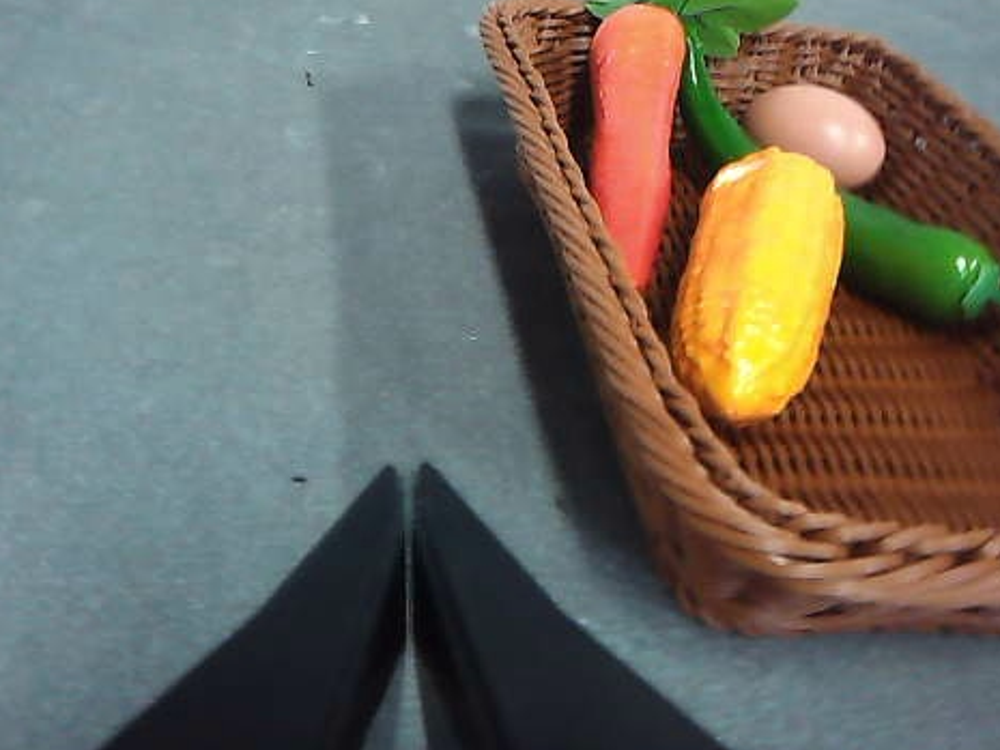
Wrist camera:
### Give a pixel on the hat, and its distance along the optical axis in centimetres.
I can't spot any hat.

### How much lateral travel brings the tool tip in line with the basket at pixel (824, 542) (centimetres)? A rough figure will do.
8 cm right

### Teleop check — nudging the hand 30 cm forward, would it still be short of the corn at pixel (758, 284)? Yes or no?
no

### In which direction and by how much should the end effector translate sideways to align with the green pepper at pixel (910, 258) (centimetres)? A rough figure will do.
17 cm right

